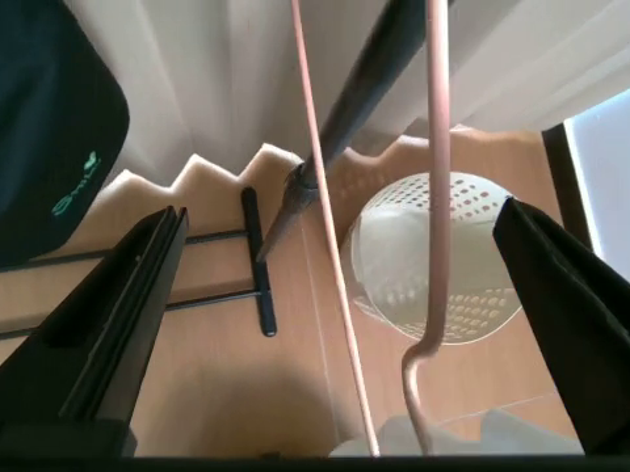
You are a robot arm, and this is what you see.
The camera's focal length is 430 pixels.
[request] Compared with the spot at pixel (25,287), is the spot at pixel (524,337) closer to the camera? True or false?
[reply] false
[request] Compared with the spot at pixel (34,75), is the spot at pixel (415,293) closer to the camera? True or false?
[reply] false
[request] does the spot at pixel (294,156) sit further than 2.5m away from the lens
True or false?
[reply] false
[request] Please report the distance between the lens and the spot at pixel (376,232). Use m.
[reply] The estimated depth of the spot at pixel (376,232) from the camera is 1.28m.
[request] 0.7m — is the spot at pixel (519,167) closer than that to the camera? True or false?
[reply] false
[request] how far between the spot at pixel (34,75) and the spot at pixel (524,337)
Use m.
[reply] The direct distance between the spot at pixel (34,75) and the spot at pixel (524,337) works out to 1.37m.
